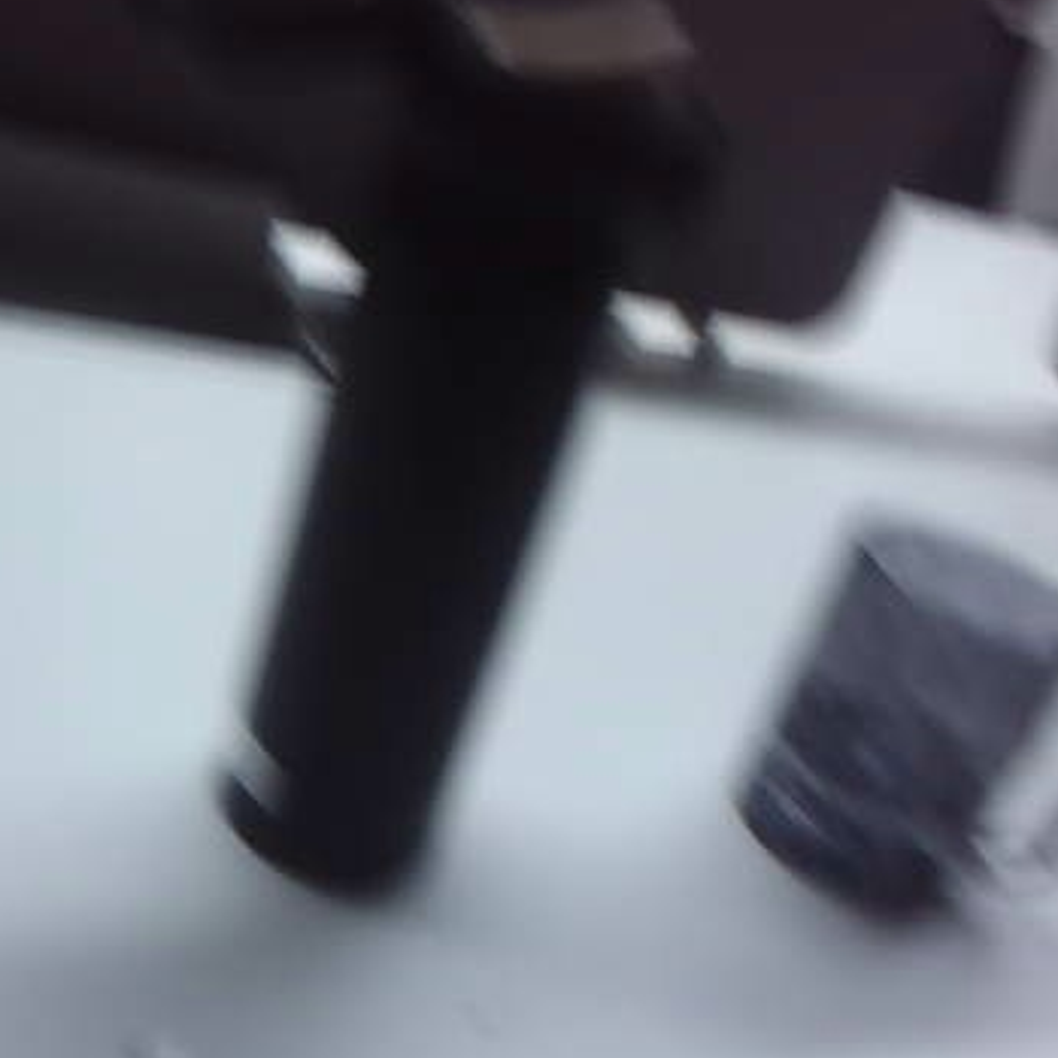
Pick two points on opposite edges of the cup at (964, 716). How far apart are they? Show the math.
Physical size ~ 11.8 cm
Edge pixels: (855, 911), (1042, 578)
Size in the image = sqrt((1042 - 855)**2 + (911 - 578)**2) = 382 px
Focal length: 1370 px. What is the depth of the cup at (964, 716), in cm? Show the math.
Depth = focal length * physical size / size in the image = 1370 * 11.8 / 382 = 42.3 cm
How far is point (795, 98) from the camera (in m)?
0.808
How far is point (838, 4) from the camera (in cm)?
78.3
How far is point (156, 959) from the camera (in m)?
0.328
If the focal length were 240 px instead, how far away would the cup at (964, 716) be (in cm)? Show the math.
Depth = focal length * physical size / size in the image = 240 * 11.8 / 382 = 7.4 cm
